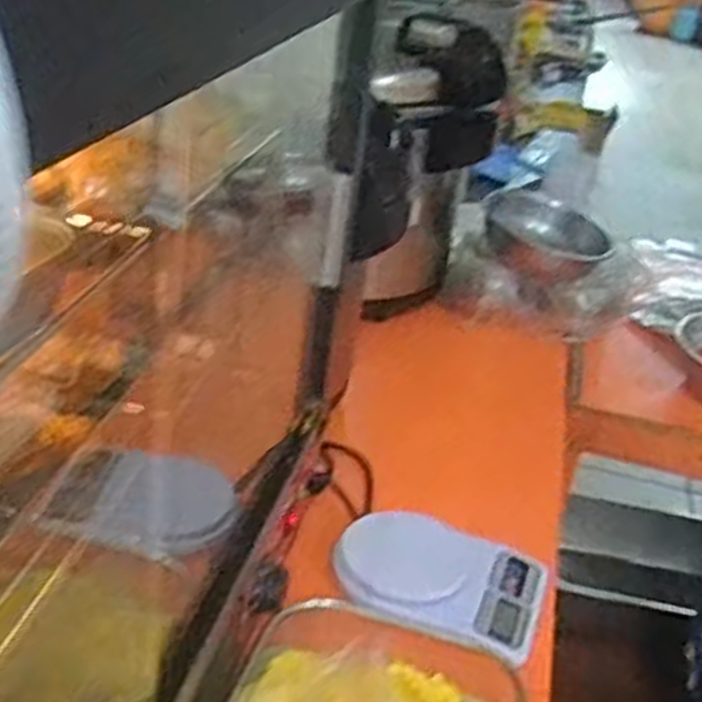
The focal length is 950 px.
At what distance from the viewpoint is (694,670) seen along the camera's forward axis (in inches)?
60.33

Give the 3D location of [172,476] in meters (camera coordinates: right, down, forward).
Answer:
(-0.168, 0.118, 0.893)

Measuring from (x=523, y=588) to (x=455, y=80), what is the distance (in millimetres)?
726

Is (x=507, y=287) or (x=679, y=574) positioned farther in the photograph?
(x=679, y=574)

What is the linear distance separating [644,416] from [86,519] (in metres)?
0.792

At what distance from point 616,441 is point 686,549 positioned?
43.39 inches

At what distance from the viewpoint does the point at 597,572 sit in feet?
7.570

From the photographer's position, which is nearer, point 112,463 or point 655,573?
point 112,463

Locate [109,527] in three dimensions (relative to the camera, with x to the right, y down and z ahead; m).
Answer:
(-0.207, 0.151, 0.812)

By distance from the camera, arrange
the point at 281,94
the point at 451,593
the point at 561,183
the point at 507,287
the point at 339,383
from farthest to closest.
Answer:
the point at 561,183
the point at 507,287
the point at 339,383
the point at 451,593
the point at 281,94

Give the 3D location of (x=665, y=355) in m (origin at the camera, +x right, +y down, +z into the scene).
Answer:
(0.427, 0.006, 1.310)

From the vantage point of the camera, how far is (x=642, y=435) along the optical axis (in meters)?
1.294

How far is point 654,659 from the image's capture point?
72.07 inches

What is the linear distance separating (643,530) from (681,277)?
32.71 inches

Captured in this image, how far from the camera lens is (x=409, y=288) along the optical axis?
1.493 meters

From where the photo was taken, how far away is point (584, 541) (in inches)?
91.13

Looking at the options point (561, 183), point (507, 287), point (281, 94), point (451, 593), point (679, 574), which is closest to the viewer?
point (281, 94)

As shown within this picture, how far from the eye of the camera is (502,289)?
55.73 inches

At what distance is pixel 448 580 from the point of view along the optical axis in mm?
917

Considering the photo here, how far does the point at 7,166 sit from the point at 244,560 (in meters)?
0.641

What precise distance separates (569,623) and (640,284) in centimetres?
70.7

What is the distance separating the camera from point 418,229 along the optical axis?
4.634ft

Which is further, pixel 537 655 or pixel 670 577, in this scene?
pixel 670 577
